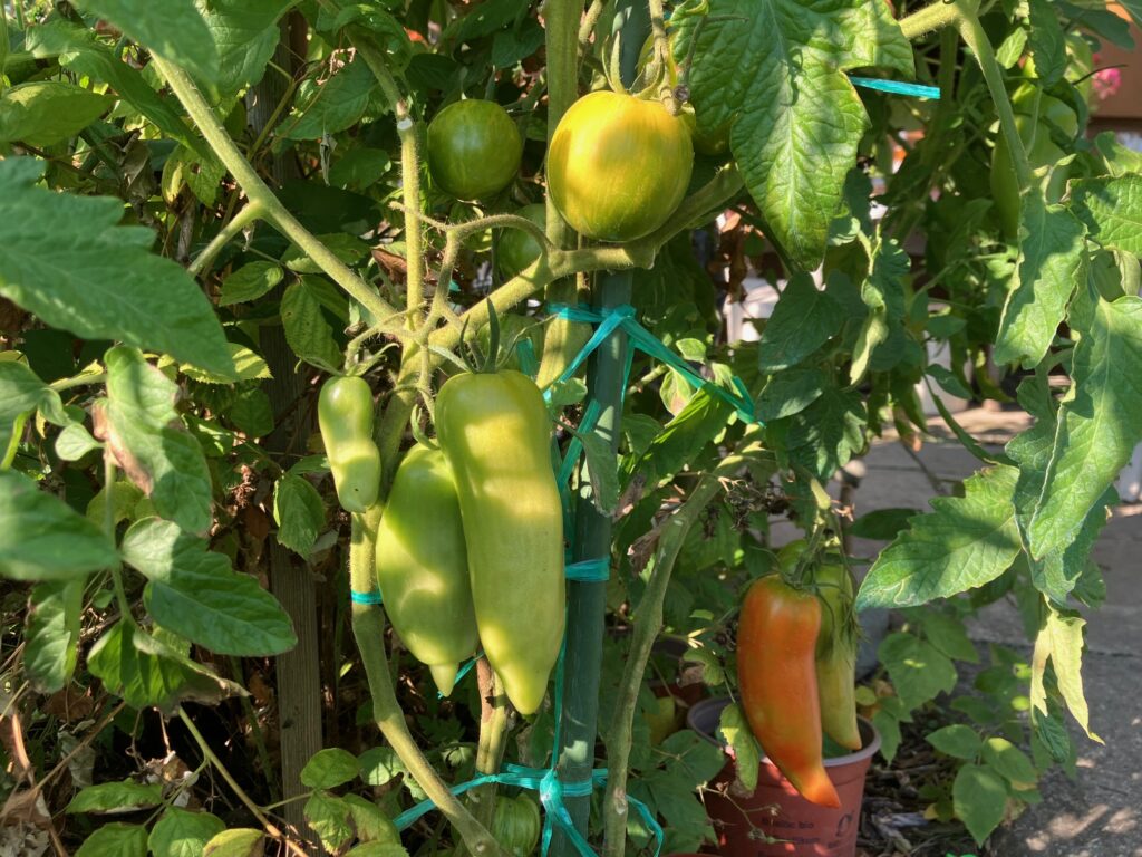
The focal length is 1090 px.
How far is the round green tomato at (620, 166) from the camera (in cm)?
61.7
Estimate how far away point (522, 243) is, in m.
0.790
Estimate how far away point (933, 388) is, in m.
4.492
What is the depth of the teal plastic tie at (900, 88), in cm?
73.2
